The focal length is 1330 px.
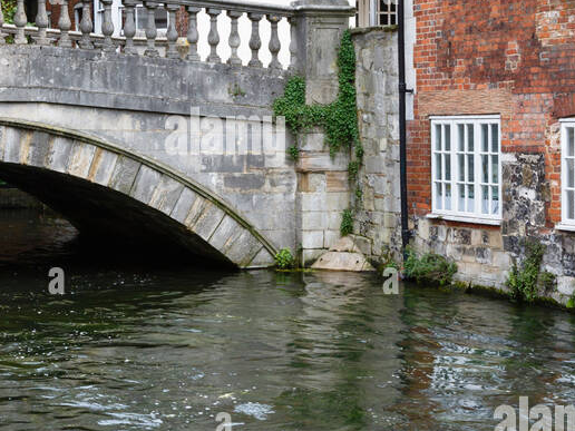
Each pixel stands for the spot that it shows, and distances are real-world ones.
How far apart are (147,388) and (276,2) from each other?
15.1 m

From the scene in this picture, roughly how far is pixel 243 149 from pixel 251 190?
0.60 metres

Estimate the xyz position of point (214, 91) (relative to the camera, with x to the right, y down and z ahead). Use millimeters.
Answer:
(-973, -1646, 17617)

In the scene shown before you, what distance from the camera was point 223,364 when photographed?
12.2 m

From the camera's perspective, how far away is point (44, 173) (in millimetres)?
17795

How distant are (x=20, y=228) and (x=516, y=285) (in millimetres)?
13865

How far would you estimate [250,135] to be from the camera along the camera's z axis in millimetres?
17962

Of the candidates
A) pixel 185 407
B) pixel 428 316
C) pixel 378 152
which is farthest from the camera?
pixel 378 152

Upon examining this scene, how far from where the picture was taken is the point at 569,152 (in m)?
14.8

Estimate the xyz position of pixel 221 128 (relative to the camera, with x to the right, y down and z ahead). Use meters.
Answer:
(-0.89, -1.17, 17.76)

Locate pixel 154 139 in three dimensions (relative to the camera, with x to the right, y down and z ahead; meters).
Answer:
(-1.74, -0.99, 17.23)

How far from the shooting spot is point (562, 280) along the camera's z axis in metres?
14.9

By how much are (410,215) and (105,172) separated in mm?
4039

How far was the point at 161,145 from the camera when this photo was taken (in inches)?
681

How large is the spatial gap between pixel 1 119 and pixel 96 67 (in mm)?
1398

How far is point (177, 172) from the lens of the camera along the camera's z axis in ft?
57.2

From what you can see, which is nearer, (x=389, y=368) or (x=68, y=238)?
(x=389, y=368)

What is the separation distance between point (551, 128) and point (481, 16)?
1.88 m

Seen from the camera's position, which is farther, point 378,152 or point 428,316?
point 378,152

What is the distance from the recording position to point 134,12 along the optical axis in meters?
17.5

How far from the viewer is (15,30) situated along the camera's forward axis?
53.6 ft

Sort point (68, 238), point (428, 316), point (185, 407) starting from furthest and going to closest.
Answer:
point (68, 238) → point (428, 316) → point (185, 407)
